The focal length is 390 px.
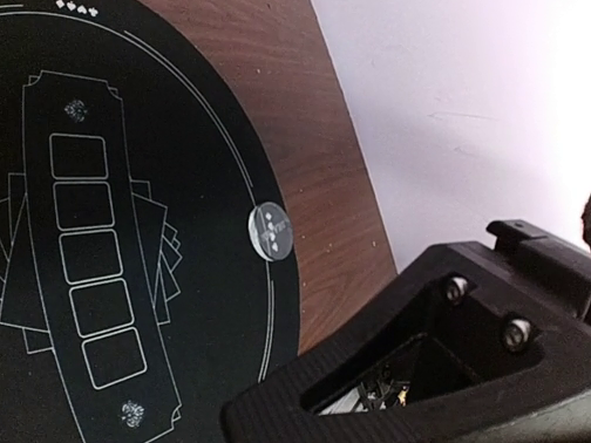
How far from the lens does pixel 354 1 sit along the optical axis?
70.2 cm

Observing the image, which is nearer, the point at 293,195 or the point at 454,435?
the point at 454,435

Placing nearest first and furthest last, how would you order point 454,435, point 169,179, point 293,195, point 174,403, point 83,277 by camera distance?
point 454,435
point 83,277
point 174,403
point 169,179
point 293,195

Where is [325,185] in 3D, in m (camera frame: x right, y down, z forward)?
(0.041, -0.050, 0.548)

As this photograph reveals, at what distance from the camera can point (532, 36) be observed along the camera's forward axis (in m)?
0.54

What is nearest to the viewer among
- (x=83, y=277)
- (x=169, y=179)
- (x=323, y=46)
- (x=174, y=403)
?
(x=83, y=277)

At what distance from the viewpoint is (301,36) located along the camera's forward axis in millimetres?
603

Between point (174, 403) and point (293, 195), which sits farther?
point (293, 195)

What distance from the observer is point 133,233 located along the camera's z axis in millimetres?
280

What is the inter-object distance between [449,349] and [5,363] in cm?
23.2

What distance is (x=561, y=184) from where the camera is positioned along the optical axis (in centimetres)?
56.7

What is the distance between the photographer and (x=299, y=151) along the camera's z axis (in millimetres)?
513

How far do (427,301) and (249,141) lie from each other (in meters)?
0.35

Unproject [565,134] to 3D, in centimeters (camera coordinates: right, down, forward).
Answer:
(45.0, -15.6, 54.6)

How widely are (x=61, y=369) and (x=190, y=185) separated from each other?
0.619 feet

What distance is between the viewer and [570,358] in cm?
6.2

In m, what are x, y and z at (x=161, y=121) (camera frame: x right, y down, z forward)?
(-0.118, -0.088, 0.325)

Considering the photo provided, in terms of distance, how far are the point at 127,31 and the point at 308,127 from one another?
0.30 metres

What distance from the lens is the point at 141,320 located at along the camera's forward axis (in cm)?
26.7

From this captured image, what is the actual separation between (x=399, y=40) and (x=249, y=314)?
579 mm

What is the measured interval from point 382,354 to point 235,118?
1.188 ft

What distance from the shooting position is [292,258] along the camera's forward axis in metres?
0.44

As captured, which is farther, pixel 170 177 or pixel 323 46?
pixel 323 46
